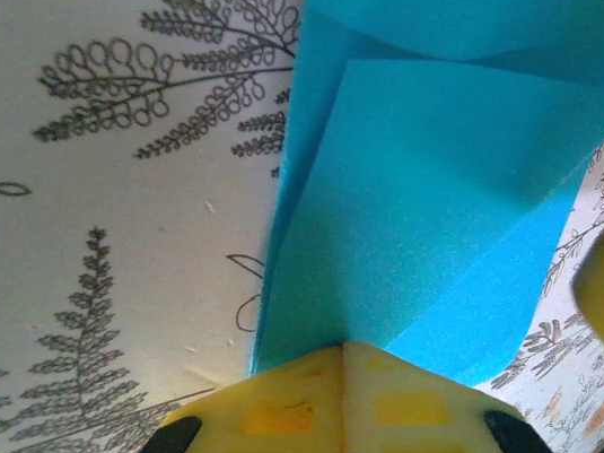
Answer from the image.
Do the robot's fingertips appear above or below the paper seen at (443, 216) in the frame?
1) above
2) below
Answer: 2)
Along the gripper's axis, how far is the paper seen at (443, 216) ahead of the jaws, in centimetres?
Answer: 1.0 cm
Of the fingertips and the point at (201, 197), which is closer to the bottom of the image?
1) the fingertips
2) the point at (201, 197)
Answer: 1)
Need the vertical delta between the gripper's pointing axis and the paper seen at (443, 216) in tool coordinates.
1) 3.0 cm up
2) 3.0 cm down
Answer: 1)
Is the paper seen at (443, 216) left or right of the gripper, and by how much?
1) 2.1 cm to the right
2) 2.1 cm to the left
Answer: 1)
